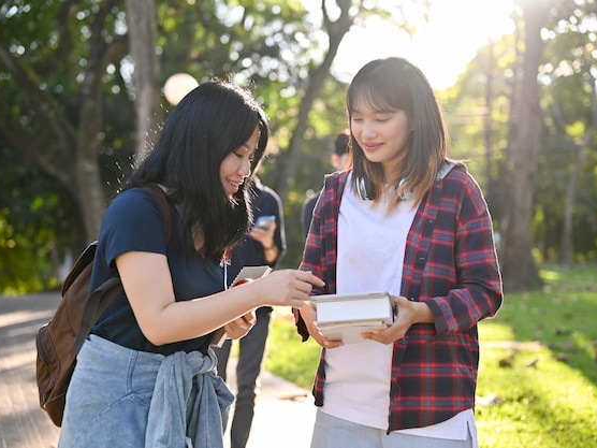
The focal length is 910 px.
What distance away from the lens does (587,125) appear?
1645 inches

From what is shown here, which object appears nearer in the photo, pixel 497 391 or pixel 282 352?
pixel 497 391

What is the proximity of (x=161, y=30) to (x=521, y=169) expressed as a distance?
33.9ft

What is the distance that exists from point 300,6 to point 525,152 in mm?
9197

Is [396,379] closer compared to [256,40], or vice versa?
[396,379]

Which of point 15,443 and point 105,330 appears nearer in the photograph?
point 105,330

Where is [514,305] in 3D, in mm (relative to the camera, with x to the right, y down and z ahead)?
(4062, 1532, 17055)

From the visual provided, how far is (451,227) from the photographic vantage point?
2.77 meters

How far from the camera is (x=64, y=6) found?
20.0 meters

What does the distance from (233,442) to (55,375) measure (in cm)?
270

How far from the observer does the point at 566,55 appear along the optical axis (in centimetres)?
3541

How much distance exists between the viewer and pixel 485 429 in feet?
21.3

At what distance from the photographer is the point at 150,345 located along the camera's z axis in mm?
2584

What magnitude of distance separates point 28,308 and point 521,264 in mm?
10699

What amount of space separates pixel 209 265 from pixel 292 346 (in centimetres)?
867

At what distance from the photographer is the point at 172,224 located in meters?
2.59

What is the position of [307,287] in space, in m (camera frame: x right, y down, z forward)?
(0.02, 0.17, 2.49)

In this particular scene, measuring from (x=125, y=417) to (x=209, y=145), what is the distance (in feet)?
2.66

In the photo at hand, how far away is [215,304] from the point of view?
248 centimetres

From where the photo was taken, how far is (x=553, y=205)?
1796 inches

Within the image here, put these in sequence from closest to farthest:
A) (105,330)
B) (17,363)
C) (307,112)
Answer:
(105,330) → (17,363) → (307,112)

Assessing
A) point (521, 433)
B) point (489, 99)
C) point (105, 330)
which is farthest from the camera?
point (489, 99)

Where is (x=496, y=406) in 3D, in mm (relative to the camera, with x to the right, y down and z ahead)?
(1580, 1456, 7242)
